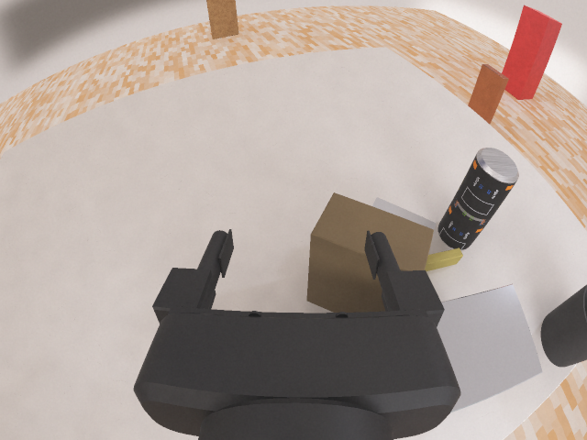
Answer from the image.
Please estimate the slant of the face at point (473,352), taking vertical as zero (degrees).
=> 90
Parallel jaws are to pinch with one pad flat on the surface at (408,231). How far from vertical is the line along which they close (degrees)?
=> 0
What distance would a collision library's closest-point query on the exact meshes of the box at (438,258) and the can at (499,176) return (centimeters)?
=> 0.9
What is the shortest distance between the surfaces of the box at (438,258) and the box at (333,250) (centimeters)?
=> 4.5
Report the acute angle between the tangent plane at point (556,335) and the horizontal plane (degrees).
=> 87
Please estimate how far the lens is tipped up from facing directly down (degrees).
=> 37
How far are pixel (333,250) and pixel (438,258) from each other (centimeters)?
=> 17.4
